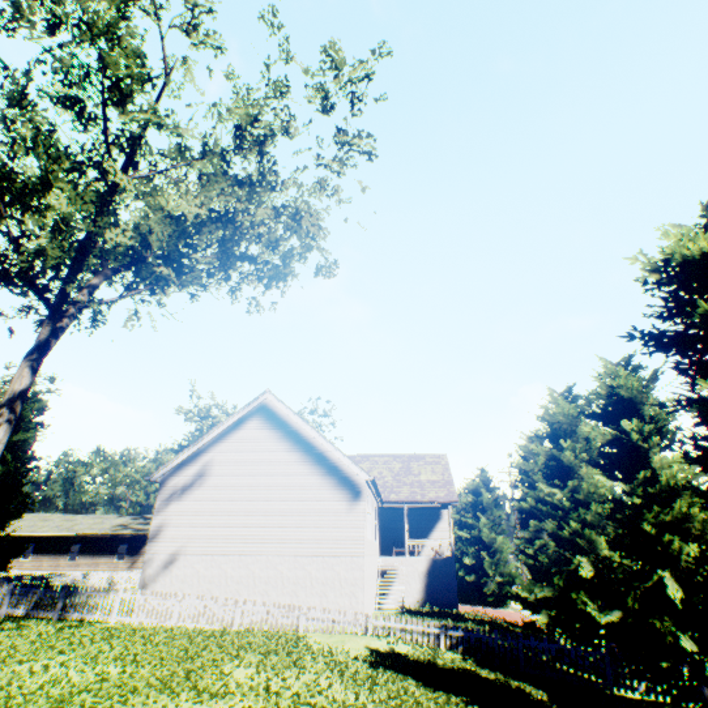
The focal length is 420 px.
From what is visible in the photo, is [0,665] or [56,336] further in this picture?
[56,336]

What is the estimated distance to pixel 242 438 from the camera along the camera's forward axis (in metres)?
21.5

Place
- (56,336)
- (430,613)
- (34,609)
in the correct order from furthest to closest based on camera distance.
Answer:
(430,613), (34,609), (56,336)

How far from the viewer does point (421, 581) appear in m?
26.4

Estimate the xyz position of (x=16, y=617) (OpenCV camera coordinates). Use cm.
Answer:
(-1400, 1096, 1762)

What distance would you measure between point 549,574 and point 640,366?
32.8 ft

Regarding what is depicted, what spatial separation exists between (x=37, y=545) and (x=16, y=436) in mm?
25008

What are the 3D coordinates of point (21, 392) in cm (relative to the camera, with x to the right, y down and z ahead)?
(-1015, 120, 1305)

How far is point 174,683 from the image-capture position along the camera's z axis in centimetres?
913

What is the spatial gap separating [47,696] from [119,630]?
828 cm

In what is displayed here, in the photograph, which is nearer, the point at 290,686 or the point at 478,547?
the point at 290,686

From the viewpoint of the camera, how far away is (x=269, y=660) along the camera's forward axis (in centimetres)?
1150

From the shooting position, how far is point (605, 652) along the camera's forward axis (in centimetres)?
1330

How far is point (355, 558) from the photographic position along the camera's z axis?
18439 millimetres

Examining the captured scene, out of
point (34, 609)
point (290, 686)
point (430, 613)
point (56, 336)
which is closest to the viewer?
point (290, 686)

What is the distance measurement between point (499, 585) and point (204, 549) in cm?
2891

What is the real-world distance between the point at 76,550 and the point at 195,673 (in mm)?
46153

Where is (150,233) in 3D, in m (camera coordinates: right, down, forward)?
(-9.10, -5.40, 19.08)

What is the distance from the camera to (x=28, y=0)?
8.92 metres

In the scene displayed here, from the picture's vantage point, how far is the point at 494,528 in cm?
3807

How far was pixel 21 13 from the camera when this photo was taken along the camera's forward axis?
29.3ft

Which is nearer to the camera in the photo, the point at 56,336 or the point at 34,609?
the point at 56,336

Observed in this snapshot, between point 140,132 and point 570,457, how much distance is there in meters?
20.2
